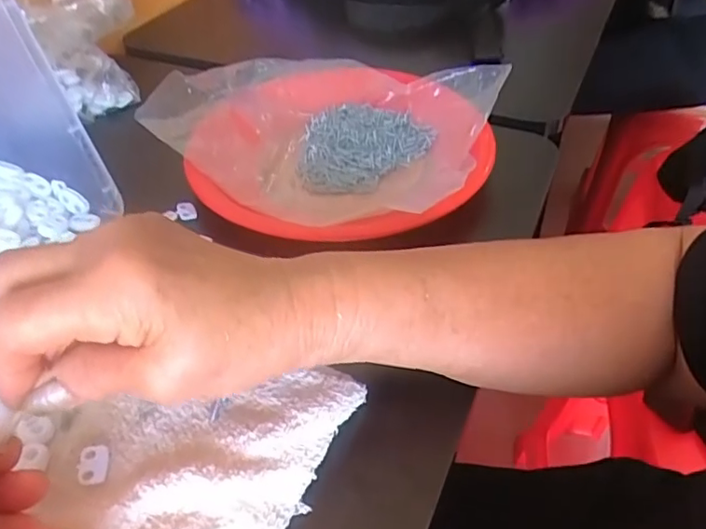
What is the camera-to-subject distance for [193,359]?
8.23 inches

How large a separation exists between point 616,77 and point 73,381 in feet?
3.628

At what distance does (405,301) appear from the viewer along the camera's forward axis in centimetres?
25.6

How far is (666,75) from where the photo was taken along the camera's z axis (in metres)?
1.117

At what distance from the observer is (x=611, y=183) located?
1.241 metres

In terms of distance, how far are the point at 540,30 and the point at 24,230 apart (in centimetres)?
72.8

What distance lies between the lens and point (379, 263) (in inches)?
10.50

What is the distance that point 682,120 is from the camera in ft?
3.780

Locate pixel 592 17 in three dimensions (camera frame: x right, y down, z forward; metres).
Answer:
(0.355, -0.367, 0.868)

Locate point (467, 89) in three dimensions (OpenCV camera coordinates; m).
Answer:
(0.097, -0.147, 0.493)

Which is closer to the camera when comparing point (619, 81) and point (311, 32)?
point (311, 32)

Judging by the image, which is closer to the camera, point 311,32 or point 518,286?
point 518,286

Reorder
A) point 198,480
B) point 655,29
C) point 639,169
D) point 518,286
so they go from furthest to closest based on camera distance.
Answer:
1. point 639,169
2. point 655,29
3. point 518,286
4. point 198,480

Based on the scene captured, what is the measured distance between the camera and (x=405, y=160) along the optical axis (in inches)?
18.21

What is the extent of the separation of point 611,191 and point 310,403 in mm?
1155

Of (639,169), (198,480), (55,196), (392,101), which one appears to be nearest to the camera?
(198,480)

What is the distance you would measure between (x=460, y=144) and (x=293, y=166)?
133 mm

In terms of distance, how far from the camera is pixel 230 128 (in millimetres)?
460

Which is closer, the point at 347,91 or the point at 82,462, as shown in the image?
the point at 82,462

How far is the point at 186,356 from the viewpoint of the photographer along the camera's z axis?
0.208m

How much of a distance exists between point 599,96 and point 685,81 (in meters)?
0.200

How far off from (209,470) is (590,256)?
0.219m

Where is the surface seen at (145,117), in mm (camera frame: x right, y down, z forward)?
(-153, -109, 434)
